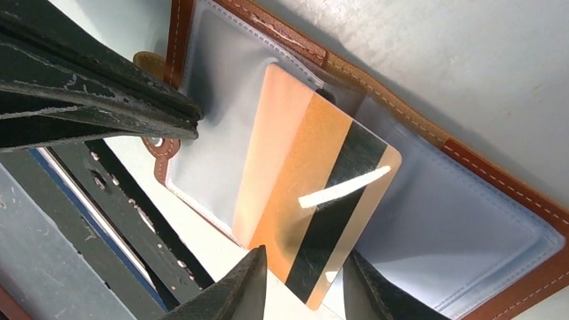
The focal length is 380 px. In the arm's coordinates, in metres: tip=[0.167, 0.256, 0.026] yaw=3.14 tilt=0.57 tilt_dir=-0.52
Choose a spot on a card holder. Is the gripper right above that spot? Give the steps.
Card holder: at (550, 249)
Spot straight below the gripper: (305, 253)
Offset right in the image ~ 0.078 m
Offset up in the image ~ 0.025 m
Image right, in the arm's axes = (cos(yaw), sin(yaw)) = (cos(3.14), sin(3.14)) = (-1.000, 0.002)
Image up, in the arm's axes = (-sin(yaw), cos(yaw)) = (-0.002, -1.000)
Move = offset right * image right + offset up * image up = 0.078 * (-1.000, 0.002) + 0.025 * (-0.002, -1.000) = (-0.078, -0.025) m
New position = tip + move = (0.167, 0.256) + (-0.078, -0.025) = (0.089, 0.231) m
Distance to move = sqrt((-0.078)**2 + (-0.025)**2) = 0.082 m
Lined up (within 0.02 m)? 0.082 >= 0.02, so no
